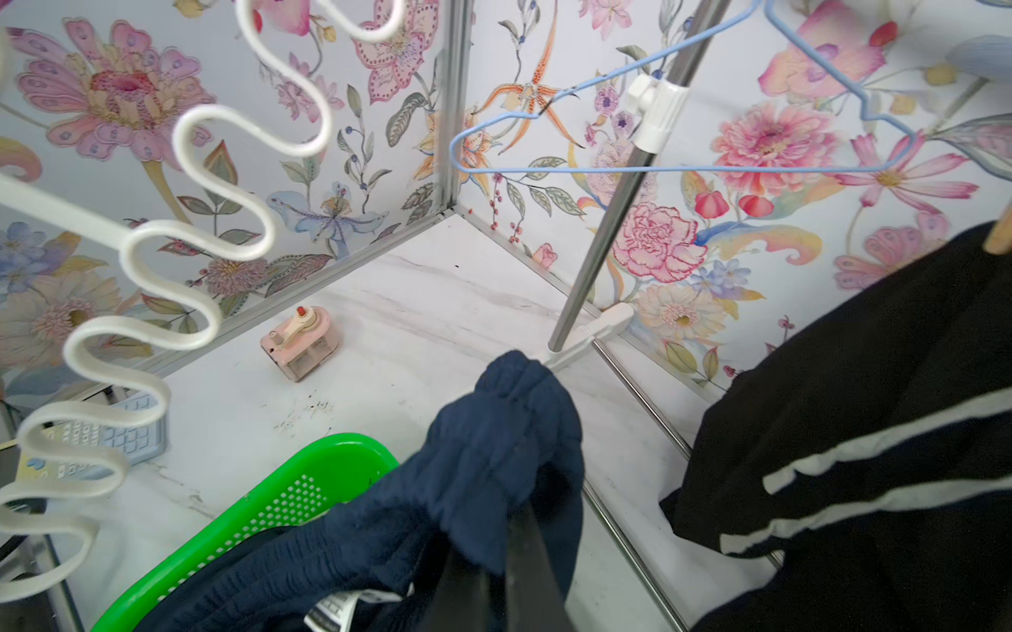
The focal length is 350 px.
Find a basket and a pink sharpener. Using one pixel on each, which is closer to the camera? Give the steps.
Basket: pixel (335, 468), depth ≈ 38.2 cm
Pink sharpener: pixel (303, 341), depth ≈ 47.3 cm
Depths: 38.2 < 47.3
Answer: basket
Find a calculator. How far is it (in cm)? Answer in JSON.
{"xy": [138, 442], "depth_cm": 41.2}
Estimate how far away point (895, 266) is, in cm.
40.6
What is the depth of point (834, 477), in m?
0.283
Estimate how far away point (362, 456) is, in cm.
37.9
